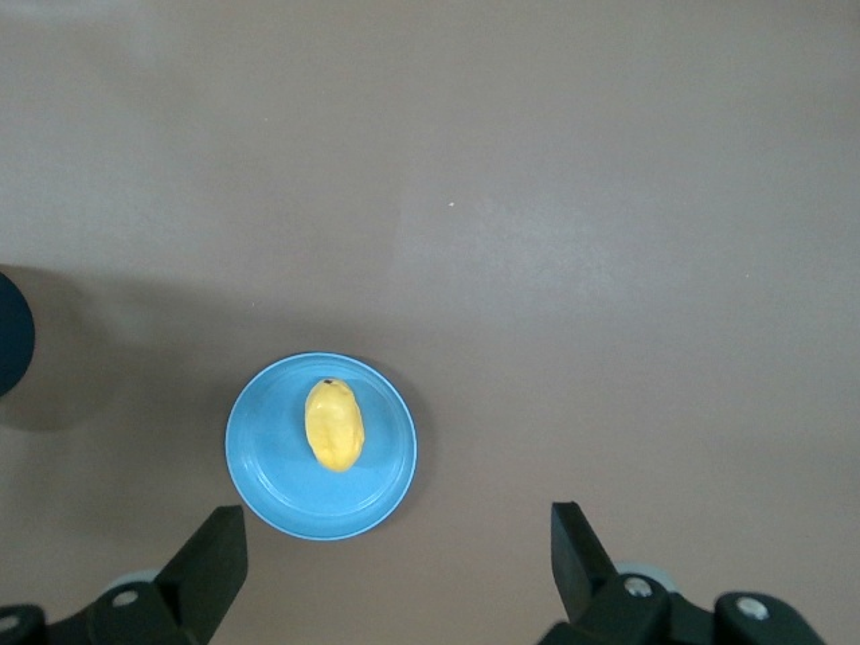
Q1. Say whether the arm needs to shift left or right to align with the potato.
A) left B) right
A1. A

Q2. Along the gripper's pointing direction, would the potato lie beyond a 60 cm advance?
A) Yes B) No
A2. B

